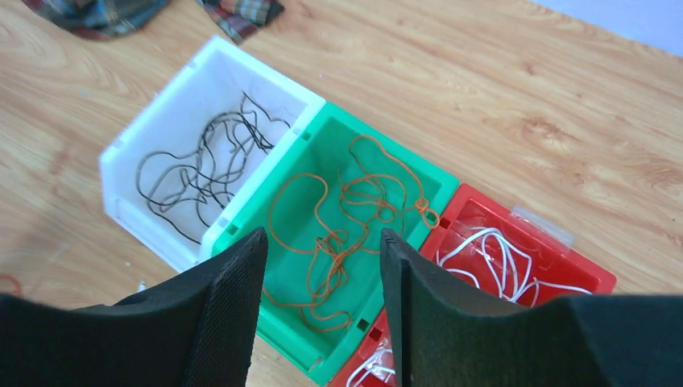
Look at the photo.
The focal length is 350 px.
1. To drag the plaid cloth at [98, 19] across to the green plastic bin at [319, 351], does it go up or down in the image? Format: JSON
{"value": "down"}
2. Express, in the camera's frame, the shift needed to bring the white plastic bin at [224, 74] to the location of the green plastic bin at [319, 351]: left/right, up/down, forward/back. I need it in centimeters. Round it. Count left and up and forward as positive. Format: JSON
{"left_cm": -9, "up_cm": -22, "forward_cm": -6}
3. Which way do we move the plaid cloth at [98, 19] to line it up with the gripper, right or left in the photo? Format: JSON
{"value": "right"}
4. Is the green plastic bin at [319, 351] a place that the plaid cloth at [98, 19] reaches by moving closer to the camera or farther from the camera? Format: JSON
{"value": "closer"}
